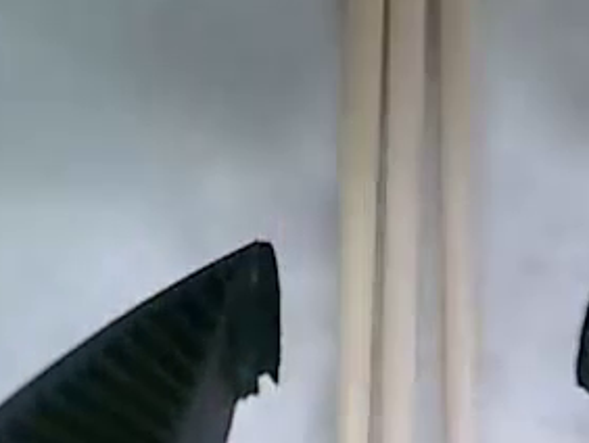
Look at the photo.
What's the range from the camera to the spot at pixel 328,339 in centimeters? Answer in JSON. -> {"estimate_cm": 15.8}
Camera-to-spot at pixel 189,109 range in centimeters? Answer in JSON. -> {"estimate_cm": 14.4}
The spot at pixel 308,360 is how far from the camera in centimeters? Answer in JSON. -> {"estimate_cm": 15.8}
